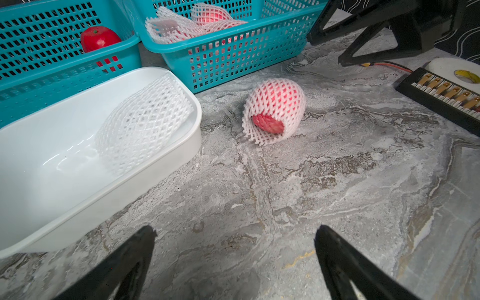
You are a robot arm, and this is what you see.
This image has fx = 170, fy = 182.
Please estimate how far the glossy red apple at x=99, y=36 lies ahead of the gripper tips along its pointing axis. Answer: Around 30.7 centimeters
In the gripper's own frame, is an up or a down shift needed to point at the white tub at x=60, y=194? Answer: Down
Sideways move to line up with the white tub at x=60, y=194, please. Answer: 23.4 centimeters to the left
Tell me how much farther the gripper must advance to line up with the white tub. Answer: Around 10.7 centimeters
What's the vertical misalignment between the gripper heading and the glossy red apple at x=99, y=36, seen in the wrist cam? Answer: 11.1 centimeters up
